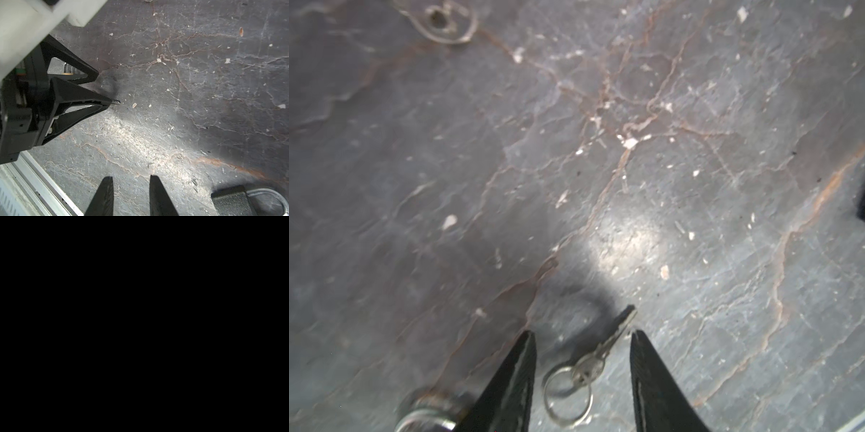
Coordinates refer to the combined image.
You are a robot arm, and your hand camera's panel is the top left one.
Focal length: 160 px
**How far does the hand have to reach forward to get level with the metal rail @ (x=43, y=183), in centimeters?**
11.5 centimeters.

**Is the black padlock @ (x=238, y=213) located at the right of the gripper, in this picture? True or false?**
True.

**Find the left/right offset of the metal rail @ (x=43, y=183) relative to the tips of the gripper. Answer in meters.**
0.140 meters to the left.

